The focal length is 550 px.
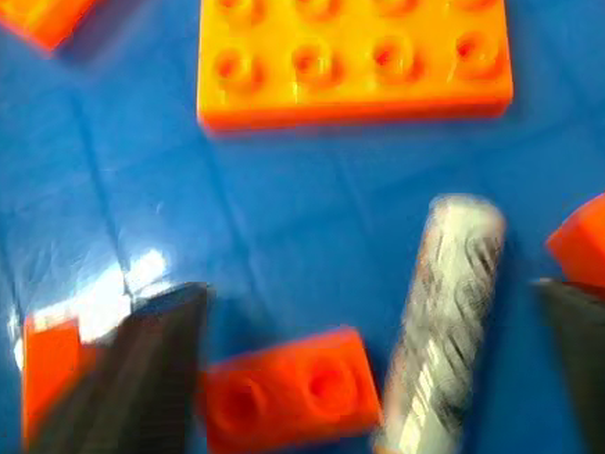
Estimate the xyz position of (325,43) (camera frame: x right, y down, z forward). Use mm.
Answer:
(5, -38, 115)

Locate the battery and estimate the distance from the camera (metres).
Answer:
[443,340], 0.094 metres

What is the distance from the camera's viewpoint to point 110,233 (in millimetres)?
117

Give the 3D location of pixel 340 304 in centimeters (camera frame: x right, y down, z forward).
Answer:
(0.8, 1.5, 10.8)

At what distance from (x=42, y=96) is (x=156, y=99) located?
0.027m

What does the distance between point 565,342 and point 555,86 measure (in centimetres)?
5.8

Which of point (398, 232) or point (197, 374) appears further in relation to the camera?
point (398, 232)

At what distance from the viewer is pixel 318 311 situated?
4.25 inches

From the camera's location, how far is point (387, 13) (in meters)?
0.115

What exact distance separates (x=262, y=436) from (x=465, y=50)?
0.280 ft

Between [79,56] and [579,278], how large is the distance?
11.8 centimetres

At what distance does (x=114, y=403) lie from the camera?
65 mm

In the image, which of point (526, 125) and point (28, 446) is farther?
point (526, 125)

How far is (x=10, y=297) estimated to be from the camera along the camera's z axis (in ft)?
0.371

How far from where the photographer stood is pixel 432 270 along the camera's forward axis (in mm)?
100

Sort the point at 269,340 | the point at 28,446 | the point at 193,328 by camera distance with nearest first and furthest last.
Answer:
the point at 28,446 → the point at 193,328 → the point at 269,340

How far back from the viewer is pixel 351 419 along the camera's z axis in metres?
0.095

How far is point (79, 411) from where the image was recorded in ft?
0.210
